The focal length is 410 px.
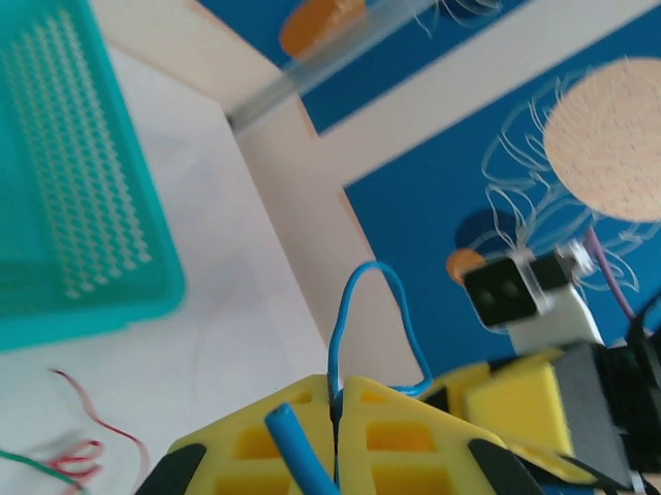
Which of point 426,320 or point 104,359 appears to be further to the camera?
point 426,320

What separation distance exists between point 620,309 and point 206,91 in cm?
75.0

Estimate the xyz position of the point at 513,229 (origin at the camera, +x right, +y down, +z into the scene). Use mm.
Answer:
(292, -28, 647)

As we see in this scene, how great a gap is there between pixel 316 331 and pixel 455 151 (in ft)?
1.26

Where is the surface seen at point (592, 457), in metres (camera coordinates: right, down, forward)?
(0.104, 0.084, 0.160)

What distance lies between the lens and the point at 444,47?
2.288 ft

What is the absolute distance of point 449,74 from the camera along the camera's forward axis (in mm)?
693

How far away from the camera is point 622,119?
58.9 centimetres

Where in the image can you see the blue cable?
[347, 293]

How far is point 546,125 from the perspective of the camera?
0.63 metres

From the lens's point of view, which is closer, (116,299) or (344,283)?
(116,299)

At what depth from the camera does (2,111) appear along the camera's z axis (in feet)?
1.15

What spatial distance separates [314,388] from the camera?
0.277 feet

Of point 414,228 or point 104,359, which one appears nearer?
point 104,359

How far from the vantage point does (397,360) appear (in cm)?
71.2

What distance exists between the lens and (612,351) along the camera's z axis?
0.659 ft

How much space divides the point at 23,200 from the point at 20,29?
165mm

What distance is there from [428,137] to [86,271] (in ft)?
1.87
